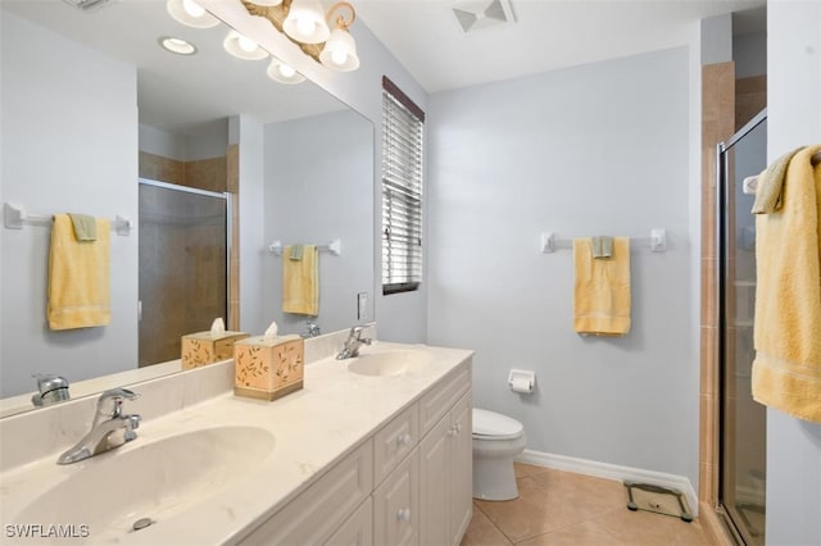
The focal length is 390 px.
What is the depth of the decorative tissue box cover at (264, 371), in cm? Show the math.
Endpoints: (233, 367), (304, 367)
Actual size: about 20.7 cm
Apparent size = 304 - 233 = 71 px
Depth = focal length * actual size / apparent size = 390 * 20.7 / 71 = 113.7 cm
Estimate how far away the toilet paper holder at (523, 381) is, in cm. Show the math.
Endpoints: (507, 380), (536, 380)
Actual size: about 17.6 cm
Apparent size = 536 - 507 = 29 px
Depth = focal length * actual size / apparent size = 390 * 17.6 / 29 = 236.7 cm
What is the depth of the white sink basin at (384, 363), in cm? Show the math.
Endpoints: (347, 367), (430, 360)
Actual size: about 37.7 cm
Apparent size = sqrt((430 - 347)^2 + (367 - 360)^2) = 83 px
Depth = focal length * actual size / apparent size = 390 * 37.7 / 83 = 177.1 cm
